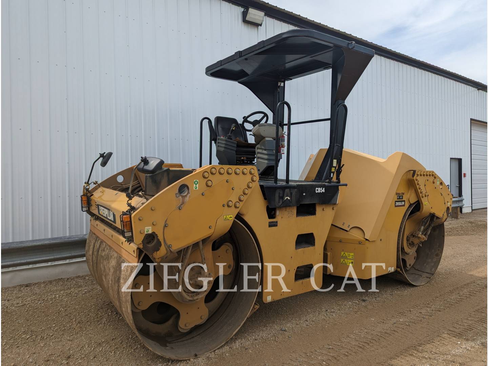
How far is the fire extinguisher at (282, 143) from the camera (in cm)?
365.4
